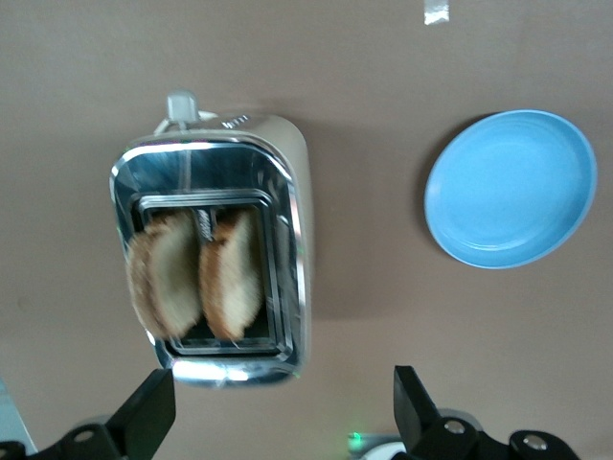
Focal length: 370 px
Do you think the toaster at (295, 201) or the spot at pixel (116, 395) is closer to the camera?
The toaster at (295, 201)

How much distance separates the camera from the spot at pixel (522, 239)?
480 millimetres

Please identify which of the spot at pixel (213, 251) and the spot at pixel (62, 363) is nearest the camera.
The spot at pixel (213, 251)

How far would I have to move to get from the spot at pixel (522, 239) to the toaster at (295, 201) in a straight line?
345 millimetres

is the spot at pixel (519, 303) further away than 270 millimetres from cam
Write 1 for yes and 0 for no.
1

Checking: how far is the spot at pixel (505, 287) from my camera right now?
519 millimetres

